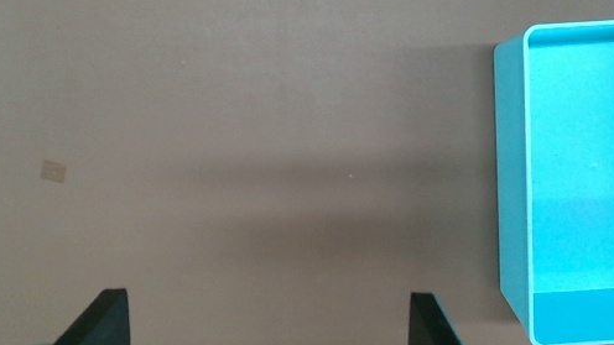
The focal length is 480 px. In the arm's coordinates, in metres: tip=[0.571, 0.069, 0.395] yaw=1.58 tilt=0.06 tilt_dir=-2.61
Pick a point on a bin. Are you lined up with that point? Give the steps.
Bin: pixel (509, 178)
Going straight down, the gripper lands at: (302, 159)
Gap right in the image ~ 0.223 m
Gap up in the image ~ -0.017 m
Image right, in the arm's axes = (cos(yaw), sin(yaw)) = (cos(1.58), sin(1.58)) = (-0.009, 1.000)
Image up, in the arm's axes = (-sin(yaw), cos(yaw)) = (-1.000, -0.009)
Move = gap right * image right + gap up * image up = 0.223 * (-0.009, 1.000) + (-0.017) * (-1.000, -0.009) = (0.015, 0.223) m
New position = tip + move = (0.571, 0.069) + (0.015, 0.223) = (0.586, 0.292) m
Distance to move = sqrt(0.015**2 + 0.223**2) = 0.224 m
Lined up (within 0.02 m)? 0.224 >= 0.02, so no
